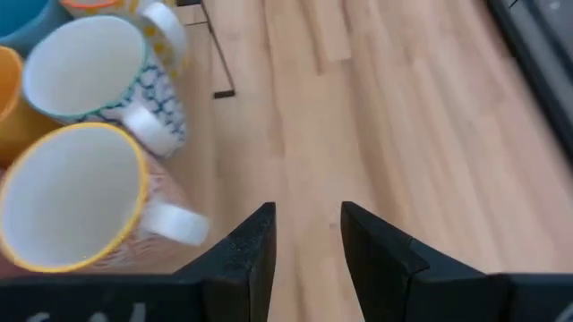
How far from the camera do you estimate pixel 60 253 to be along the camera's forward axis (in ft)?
0.52

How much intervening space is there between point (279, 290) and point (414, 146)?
0.28 m

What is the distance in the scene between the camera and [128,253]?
162mm

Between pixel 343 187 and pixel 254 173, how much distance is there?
128 millimetres

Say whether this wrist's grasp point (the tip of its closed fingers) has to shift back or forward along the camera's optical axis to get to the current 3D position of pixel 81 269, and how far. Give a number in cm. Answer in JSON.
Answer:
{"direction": "forward", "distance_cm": 3.8}

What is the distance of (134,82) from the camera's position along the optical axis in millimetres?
185

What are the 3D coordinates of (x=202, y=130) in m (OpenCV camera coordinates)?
(-0.081, -0.034, 0.289)

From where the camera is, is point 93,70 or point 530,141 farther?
point 530,141

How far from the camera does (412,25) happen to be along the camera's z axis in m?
0.51

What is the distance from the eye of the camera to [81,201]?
7.33 inches

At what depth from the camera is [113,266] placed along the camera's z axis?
0.17m

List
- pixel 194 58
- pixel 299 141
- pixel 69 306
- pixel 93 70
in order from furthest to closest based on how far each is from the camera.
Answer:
pixel 299 141
pixel 194 58
pixel 93 70
pixel 69 306

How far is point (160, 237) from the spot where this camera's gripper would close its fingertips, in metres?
0.12

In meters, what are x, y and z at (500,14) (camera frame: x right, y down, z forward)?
(0.367, -0.255, 0.492)

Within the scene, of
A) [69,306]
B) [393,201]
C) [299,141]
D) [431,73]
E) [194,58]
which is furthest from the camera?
[431,73]

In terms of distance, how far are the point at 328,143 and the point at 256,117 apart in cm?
12.0

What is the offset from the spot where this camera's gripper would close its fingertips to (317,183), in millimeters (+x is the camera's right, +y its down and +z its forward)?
(35, 9, 307)

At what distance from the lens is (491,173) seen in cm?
40.8

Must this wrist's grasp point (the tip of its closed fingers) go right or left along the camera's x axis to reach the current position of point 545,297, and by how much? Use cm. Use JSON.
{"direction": "right", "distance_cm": 2.2}

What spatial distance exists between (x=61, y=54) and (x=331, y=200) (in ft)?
1.07

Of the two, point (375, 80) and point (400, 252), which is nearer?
point (400, 252)

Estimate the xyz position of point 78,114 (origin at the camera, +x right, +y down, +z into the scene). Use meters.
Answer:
(-0.126, -0.031, 0.177)

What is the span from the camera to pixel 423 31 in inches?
19.95

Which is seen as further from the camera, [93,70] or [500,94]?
[500,94]

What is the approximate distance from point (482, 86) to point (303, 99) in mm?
283

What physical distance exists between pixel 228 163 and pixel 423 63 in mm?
358

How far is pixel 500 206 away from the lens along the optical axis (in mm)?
391
